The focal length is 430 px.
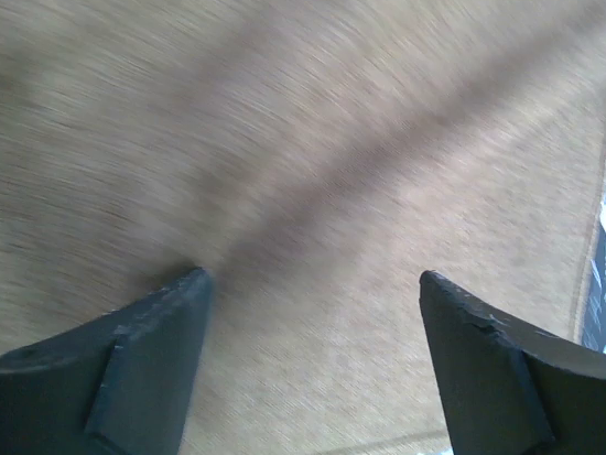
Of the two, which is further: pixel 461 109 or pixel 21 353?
pixel 461 109

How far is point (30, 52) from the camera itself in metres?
0.127

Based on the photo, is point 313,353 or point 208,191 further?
point 313,353

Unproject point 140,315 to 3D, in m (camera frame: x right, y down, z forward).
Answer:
(-0.037, 0.020, 0.100)

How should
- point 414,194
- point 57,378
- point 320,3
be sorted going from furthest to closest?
point 414,194
point 320,3
point 57,378

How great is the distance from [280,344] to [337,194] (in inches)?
2.56

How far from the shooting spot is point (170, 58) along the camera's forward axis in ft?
0.472

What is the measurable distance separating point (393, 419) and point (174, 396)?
0.128m

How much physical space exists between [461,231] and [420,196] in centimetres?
3.3

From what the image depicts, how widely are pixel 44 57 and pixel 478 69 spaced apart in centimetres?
18.5

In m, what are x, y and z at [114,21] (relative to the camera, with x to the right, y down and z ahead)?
(-0.059, -0.064, 0.135)

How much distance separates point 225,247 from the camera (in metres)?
0.159

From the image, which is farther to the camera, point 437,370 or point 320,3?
point 320,3

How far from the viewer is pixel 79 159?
0.135 meters

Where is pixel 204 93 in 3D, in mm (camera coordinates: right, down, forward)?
(-34, -47, 150)

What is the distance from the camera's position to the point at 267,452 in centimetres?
17.4

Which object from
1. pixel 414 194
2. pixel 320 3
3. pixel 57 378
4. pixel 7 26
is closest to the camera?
pixel 57 378

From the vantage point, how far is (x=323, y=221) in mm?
177

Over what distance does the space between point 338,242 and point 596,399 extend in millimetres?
128

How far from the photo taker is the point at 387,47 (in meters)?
0.183

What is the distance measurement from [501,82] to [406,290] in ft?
0.396

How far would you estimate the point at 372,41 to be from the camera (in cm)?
18.0

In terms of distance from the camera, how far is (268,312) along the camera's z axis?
0.553 feet
